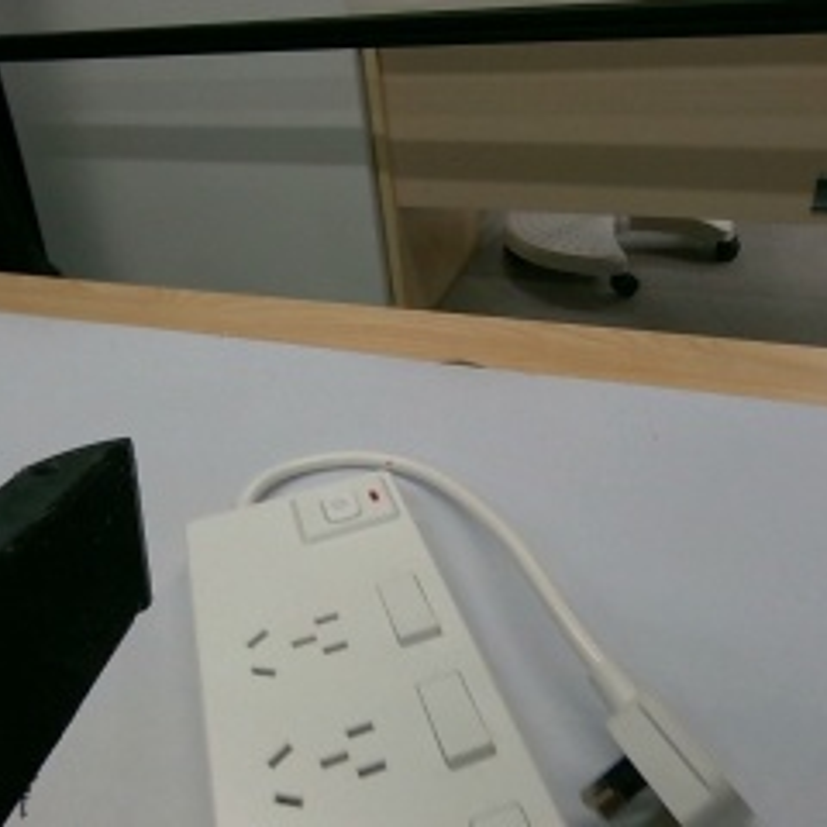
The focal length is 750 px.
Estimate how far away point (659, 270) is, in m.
1.885
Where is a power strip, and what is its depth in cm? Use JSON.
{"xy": [360, 721], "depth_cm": 21.6}
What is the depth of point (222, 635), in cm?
24.7
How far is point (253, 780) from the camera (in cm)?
20.4
